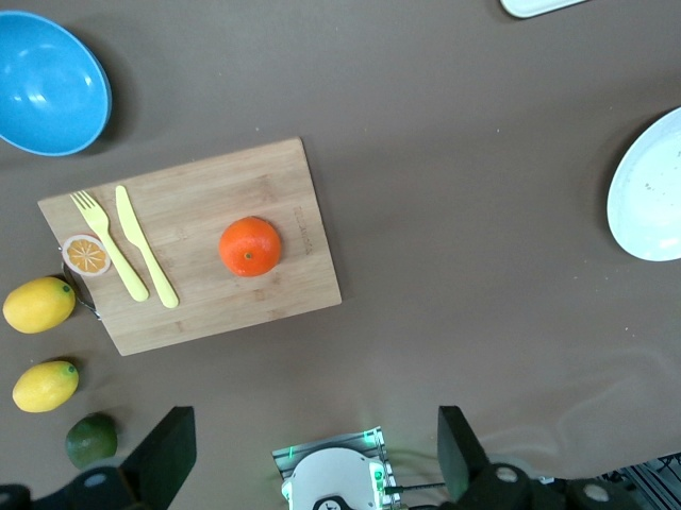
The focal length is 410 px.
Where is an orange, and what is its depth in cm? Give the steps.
Pixel: (250, 245)
Opposite edges: (218, 247), (281, 247)
Span in pixels = 281 - 218 = 63 px
Real span: about 7.6 cm
Depth = focal length * real span / span in pixels = 410 * 7.6 / 63 = 49.5 cm
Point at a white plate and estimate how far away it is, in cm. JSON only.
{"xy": [649, 190], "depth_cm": 58.7}
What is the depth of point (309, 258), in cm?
56.5
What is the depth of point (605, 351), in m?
0.698
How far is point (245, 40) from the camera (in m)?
0.466
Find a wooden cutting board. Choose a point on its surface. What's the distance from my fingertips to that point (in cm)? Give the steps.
Where the fingertips would meet: at (318, 415), depth: about 16.4 cm
Wooden cutting board: at (266, 181), depth: about 51.7 cm
Forward = object depth - fingertip depth = 51.7 - 16.4 = 35.3 cm
Right of the fingertips: about -8.7 cm
Down from the fingertips: about -16.1 cm
Distance = sqrt(forward^2 + right^2 + down^2) = sqrt(35.3^2 + (-8.7)^2 + (-16.1)^2) = 39.8 cm
